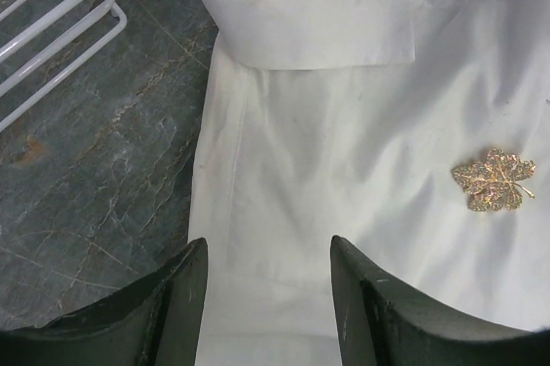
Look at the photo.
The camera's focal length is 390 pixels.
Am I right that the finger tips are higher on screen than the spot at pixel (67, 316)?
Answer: yes
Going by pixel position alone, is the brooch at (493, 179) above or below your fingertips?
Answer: above
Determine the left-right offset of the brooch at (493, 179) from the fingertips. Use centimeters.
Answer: right 13.7cm
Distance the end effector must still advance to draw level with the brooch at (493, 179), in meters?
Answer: 0.078m
